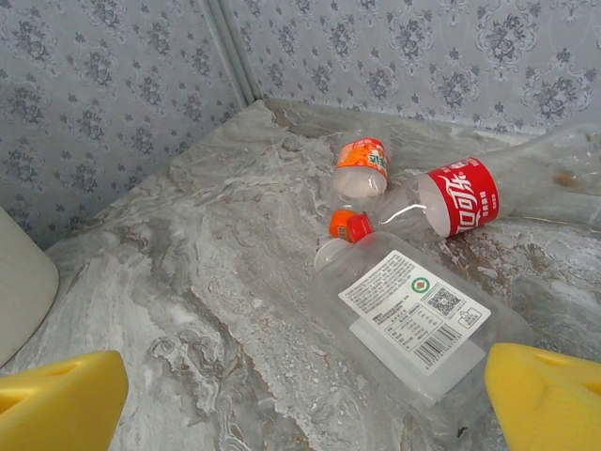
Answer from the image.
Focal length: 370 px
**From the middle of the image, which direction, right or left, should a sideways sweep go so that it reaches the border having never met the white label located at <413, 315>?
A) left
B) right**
A

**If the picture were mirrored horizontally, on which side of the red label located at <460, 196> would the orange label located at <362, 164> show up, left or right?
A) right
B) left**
A

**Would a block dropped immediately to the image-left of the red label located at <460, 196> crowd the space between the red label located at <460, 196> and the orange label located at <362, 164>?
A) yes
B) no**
A

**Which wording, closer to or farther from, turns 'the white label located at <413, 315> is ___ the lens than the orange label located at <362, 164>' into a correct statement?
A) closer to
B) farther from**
A

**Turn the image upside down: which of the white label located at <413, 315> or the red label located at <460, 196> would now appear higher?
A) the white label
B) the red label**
A

